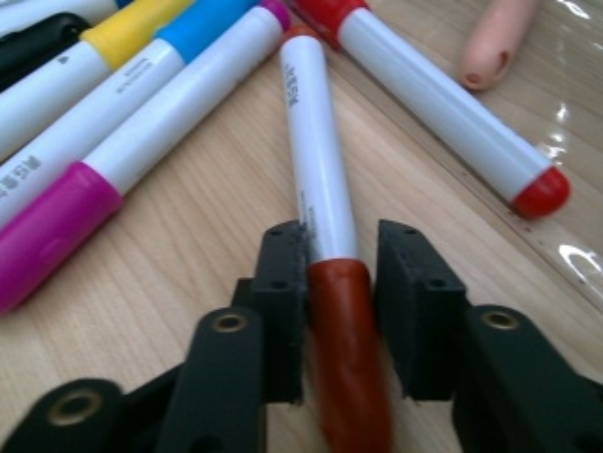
Which lies at a shorter distance from the camera: the red-capped marker @ (x=443, y=104) or the magenta-capped marker @ (x=27, y=246)?
Pretty sure it's the magenta-capped marker.
Which lies at a shorter distance from the camera: the surface at (x=277, y=427) or the surface at (x=279, y=280)?
Pretty sure it's the surface at (x=279, y=280).
Which lies at a shorter distance from the camera: the surface at (x=38, y=23) or the white marker @ (x=321, y=189)?
Pretty sure it's the white marker @ (x=321, y=189).
Which lies at a shorter distance from the camera: the surface at (x=573, y=336) or the surface at (x=6, y=46)?
Pretty sure it's the surface at (x=573, y=336).
How far is the surface at (x=200, y=272) from me, looking through this camera? No need to be exact.
It's 11 centimetres away.
What's the depth to the surface at (x=19, y=248)? No need to be exact.
Roughly 10 centimetres.
What distance is there between the white marker @ (x=321, y=189) and the magenta-capped marker @ (x=27, y=246)? No need to be exact.
~8 centimetres
